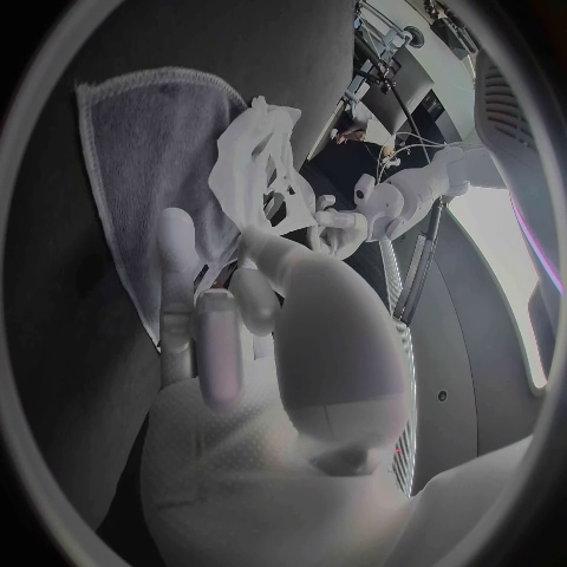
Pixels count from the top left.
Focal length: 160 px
Query: depth of the surface at [418, 251]
Give it in mm. Format: JSON
Result: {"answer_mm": 570}
Query: Does the surface at [332, 174] fall at a range of less than 900 mm from the camera? Format: JSON
Result: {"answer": false}
Query: Which of the surface at [405, 293] and the surface at [298, 117] is the camera farther from? Format: JSON
Result: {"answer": "surface at [405, 293]"}
Query: Estimate how far from the lens the surface at [199, 190] is. Give it in mm. Format: JSON
Result: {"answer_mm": 132}
